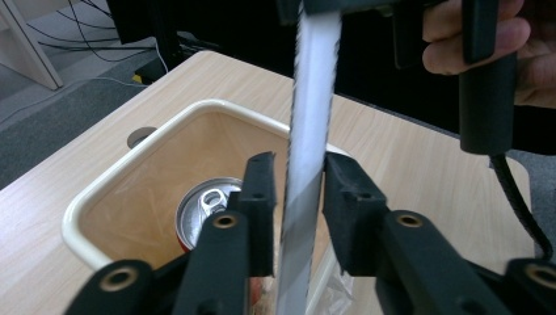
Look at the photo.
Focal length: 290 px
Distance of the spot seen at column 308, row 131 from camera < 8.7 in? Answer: Yes.
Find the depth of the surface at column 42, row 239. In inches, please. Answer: Approx. 12.2 in.
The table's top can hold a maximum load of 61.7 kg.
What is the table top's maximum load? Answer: 61.7 kg
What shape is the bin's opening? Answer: A rounded rectangle
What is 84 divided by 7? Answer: 84 divided by 7 is 12.
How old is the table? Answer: Can't tell from the photo
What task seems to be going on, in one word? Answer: Disposal
